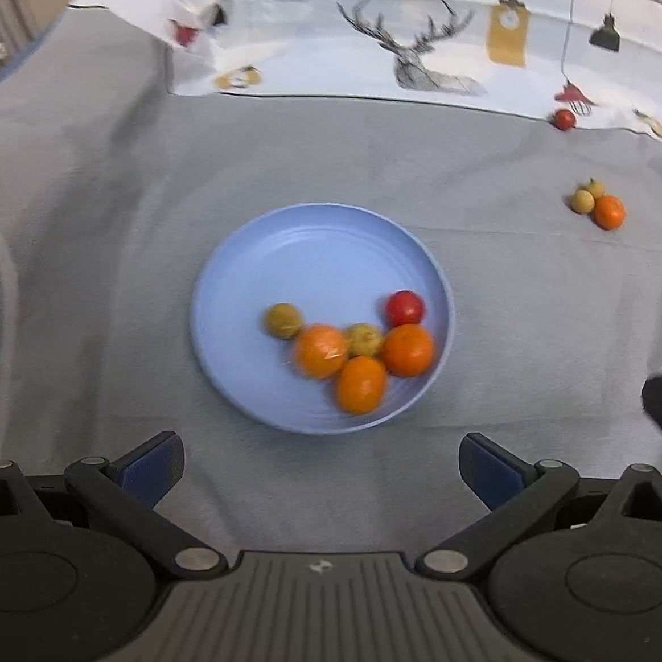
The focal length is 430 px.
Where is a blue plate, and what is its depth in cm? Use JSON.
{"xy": [328, 260], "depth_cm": 34.8}
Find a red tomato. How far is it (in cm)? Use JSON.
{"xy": [404, 306], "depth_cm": 31.2}
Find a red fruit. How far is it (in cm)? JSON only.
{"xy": [562, 119], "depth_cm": 43.0}
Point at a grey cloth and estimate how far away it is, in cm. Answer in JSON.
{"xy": [116, 183], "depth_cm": 33.0}
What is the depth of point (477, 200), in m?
0.390
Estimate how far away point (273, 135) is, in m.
0.428
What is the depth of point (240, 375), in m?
0.304
